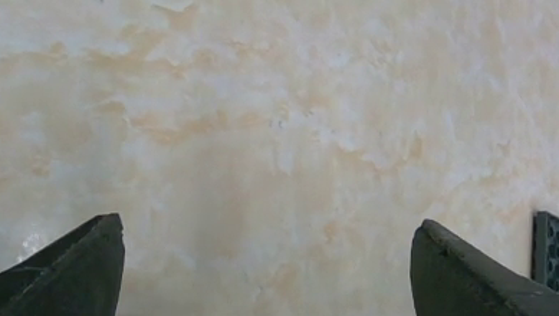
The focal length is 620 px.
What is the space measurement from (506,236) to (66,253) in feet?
1.593

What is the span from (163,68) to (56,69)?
5.5 cm

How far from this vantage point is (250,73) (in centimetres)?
34.4

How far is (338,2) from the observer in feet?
1.324

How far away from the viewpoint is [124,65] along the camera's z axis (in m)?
0.287

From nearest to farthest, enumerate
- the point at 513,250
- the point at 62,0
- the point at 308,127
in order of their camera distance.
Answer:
the point at 62,0 < the point at 308,127 < the point at 513,250

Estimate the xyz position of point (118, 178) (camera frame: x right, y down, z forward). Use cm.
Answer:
(-7.3, 0.9, 28.1)

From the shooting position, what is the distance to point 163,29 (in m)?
0.304

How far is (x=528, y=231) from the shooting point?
568mm

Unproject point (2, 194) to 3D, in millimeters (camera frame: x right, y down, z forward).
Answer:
(-110, 15, 243)

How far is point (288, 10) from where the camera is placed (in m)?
0.369

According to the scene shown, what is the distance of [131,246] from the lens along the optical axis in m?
0.282

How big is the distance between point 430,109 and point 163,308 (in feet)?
0.878

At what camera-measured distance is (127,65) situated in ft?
0.945

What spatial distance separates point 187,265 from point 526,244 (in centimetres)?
37.6

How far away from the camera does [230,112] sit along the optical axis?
1.086 feet

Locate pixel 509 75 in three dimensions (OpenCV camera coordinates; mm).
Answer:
(209, -75, 570)

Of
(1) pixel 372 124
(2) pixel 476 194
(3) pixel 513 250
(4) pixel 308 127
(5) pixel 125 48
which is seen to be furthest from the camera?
(3) pixel 513 250

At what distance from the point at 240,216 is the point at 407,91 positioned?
18.4cm

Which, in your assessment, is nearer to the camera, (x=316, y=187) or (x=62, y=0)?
(x=62, y=0)

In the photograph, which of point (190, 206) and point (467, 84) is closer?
point (190, 206)

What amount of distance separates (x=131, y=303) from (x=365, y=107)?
20.9 centimetres

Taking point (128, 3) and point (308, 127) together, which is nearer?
point (128, 3)
